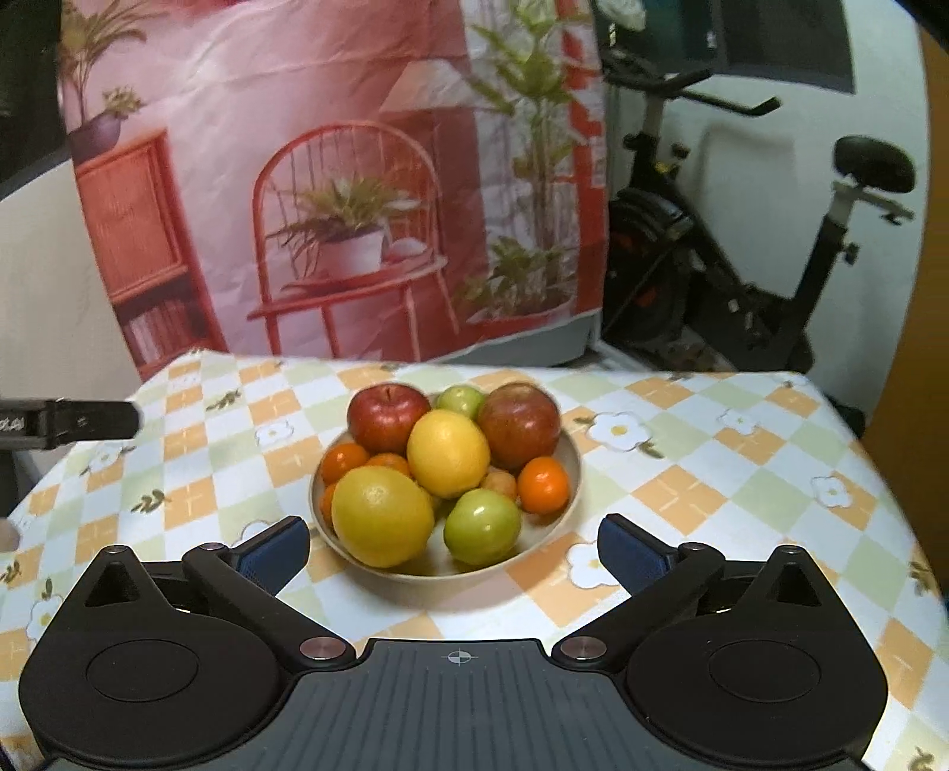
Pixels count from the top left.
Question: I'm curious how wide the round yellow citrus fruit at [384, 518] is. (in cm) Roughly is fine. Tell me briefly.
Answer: About 6 centimetres, judging by the image.

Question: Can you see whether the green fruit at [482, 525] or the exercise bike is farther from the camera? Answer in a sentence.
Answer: The exercise bike is the more distant one.

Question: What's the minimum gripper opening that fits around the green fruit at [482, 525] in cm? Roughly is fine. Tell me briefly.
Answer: Maybe 4 centimetres.

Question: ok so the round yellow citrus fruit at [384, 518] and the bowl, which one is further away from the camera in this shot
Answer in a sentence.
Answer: The bowl is farther.

